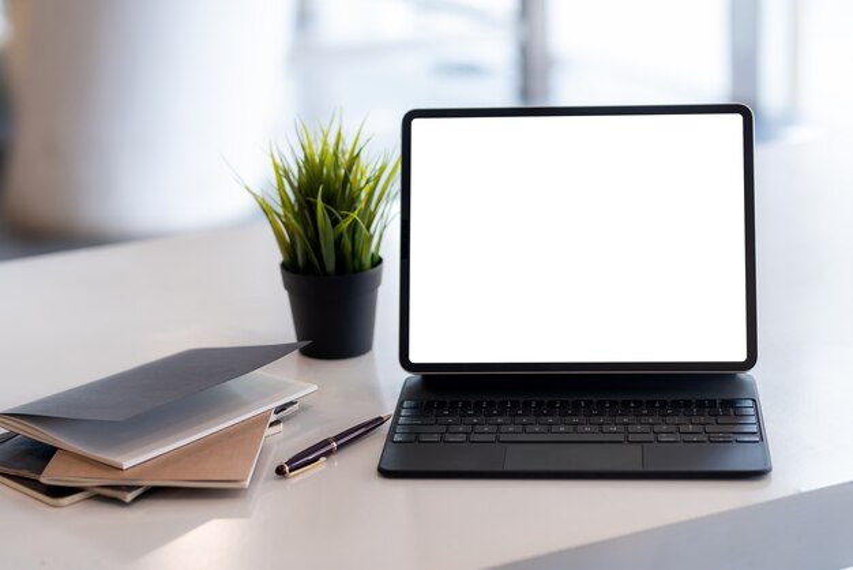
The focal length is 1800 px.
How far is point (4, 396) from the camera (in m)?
1.519
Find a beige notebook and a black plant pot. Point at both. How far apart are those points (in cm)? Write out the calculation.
Beige notebook: at (177, 464), depth ≈ 130.2 cm
Black plant pot: at (334, 311), depth ≈ 154.7 cm
Offset across the image ≈ 14.7 cm
Depth offset = 154.7 - 130.2 = 24.5 cm
Straight-line distance = sqrt(offset across the image^2 + depth offset^2) = sqrt(14.7^2 + 24.5^2) = 28.6 cm
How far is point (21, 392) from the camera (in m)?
1.527
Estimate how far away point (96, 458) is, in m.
1.297
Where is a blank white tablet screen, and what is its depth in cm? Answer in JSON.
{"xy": [578, 239], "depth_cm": 145.3}
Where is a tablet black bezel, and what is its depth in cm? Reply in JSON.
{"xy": [579, 366], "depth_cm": 143.2}
